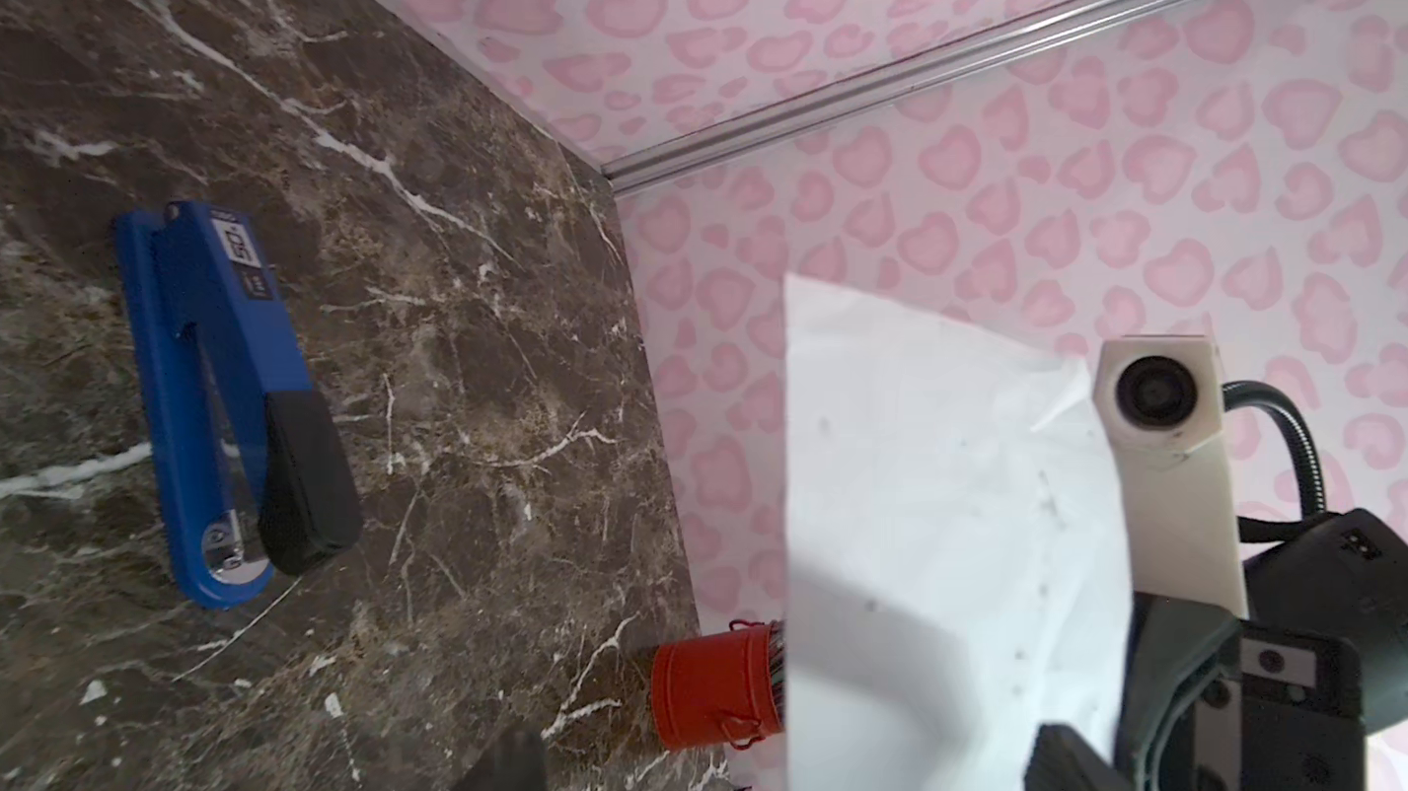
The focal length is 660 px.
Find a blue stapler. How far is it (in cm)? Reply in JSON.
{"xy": [247, 442], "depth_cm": 25.7}
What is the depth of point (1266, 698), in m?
0.183
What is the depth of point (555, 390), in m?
0.568
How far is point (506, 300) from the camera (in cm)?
52.3
